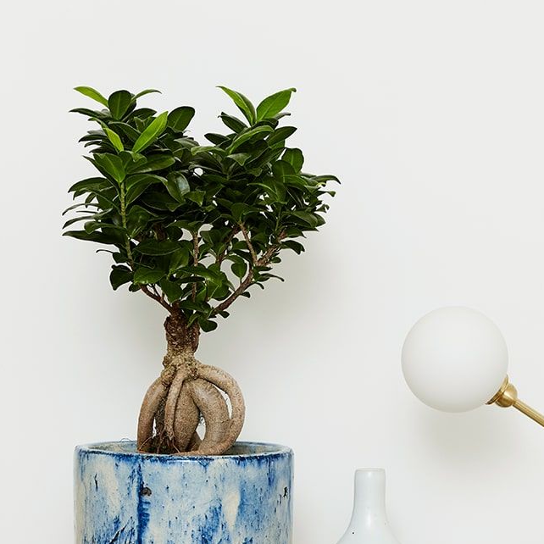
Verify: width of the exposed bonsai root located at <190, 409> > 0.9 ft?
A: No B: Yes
A
